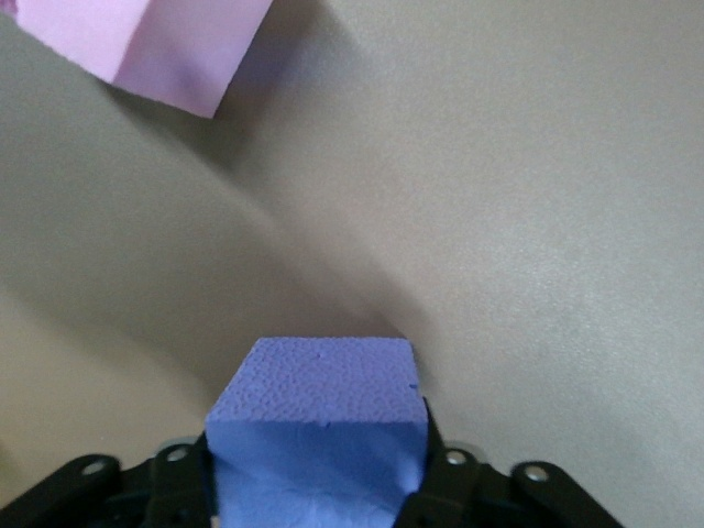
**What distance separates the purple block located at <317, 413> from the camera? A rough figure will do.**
The depth is 11 cm.

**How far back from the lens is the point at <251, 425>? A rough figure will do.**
About 11 cm.

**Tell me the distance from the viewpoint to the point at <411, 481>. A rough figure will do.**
Around 11 cm.

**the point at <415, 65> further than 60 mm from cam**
Yes

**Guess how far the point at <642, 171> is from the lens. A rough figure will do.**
Roughly 15 cm from the viewpoint.

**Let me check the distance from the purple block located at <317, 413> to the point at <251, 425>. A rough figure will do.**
It comes to 2 cm.

